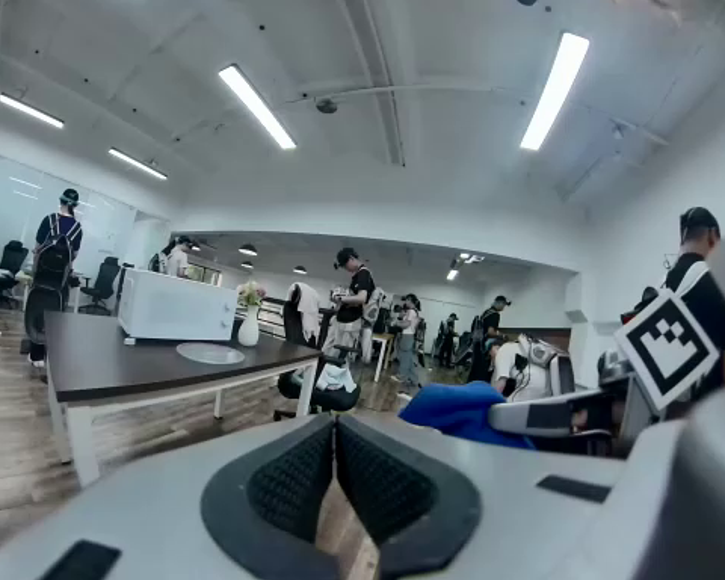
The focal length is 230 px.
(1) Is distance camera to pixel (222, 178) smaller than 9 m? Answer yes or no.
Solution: Yes.
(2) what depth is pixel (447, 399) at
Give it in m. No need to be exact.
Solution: 0.20
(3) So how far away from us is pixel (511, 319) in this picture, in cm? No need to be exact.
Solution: 467
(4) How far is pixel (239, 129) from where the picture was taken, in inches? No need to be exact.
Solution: 123
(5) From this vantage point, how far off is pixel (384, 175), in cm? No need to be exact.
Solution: 350
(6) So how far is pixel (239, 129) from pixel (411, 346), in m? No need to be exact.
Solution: 4.64
